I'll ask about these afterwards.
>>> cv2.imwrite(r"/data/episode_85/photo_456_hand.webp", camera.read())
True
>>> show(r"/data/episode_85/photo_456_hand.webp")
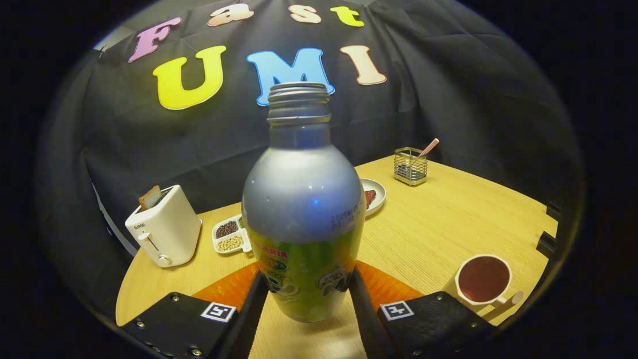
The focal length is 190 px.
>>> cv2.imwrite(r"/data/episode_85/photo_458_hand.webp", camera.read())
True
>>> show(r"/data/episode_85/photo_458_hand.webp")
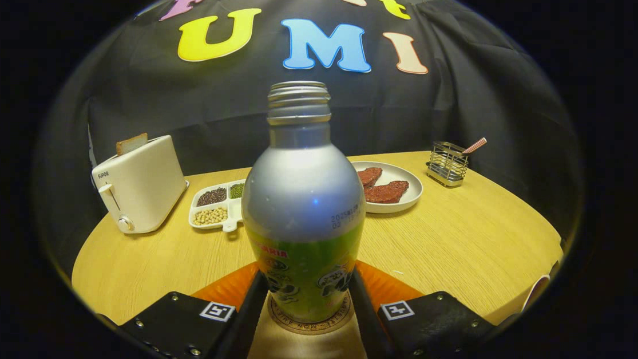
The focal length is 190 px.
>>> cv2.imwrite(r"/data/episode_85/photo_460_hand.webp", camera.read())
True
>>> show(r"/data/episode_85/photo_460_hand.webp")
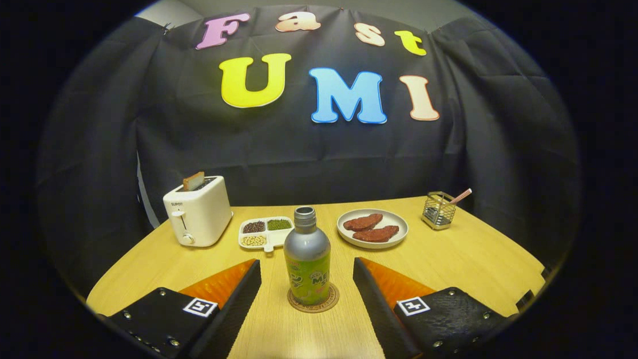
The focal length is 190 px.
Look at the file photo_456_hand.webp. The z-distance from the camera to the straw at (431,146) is 45.1 cm.
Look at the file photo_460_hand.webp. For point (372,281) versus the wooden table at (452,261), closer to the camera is point (372,281).
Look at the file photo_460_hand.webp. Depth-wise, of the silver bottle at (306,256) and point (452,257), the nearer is the silver bottle at (306,256).
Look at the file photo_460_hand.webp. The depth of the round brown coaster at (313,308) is 23.4 cm.
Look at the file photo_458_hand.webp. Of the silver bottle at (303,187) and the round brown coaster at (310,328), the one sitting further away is the round brown coaster.
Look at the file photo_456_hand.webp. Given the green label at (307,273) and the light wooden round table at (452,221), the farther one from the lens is the light wooden round table.
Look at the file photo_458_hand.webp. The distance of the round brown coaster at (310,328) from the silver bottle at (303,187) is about 15.2 cm.
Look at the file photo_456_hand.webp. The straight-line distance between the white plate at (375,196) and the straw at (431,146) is 23.1 cm.
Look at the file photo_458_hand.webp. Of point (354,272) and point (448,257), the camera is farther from point (448,257).
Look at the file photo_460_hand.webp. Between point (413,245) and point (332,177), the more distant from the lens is point (332,177).
